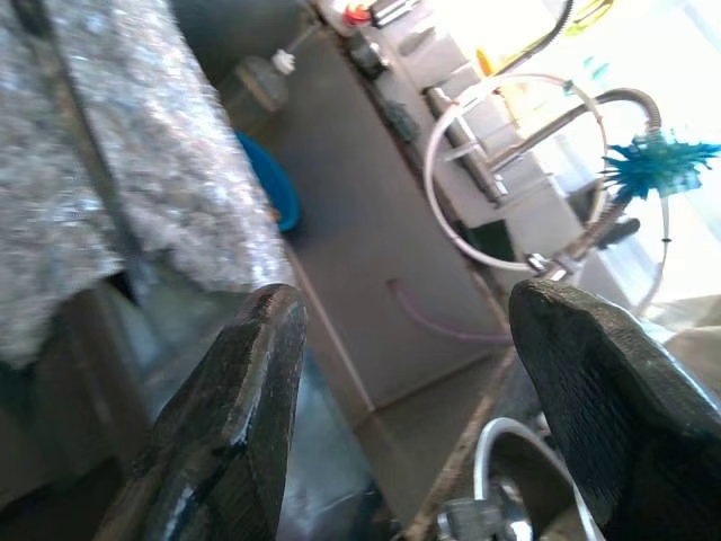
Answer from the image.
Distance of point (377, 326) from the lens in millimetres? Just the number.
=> 612
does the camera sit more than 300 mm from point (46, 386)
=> no
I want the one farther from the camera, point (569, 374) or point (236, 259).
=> point (236, 259)
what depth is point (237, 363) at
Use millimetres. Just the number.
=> 68
